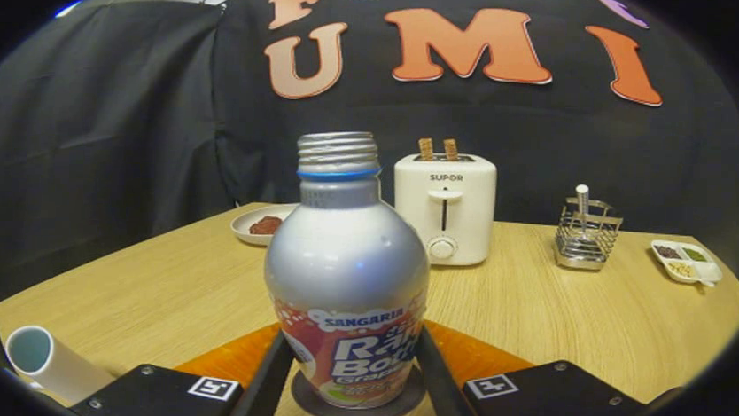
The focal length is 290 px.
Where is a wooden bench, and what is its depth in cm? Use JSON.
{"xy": [569, 320], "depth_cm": 21.8}
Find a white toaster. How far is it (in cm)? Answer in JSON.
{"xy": [445, 207], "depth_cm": 33.7}
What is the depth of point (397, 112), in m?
0.656
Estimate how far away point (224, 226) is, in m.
0.661
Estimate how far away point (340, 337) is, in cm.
9.9
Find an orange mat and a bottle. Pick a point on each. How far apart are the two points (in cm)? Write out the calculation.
Orange mat: at (480, 356), depth ~ 9.9 cm
Bottle: at (346, 276), depth ~ 9.2 cm
Difference across the image ~ 7.0 cm
Depth difference = 9.9 - 9.2 = 0.7 cm
Total distance = sqrt(difference across the image**2 + depth difference**2) = sqrt(7.0**2 + 0.7**2) = 7.0 cm
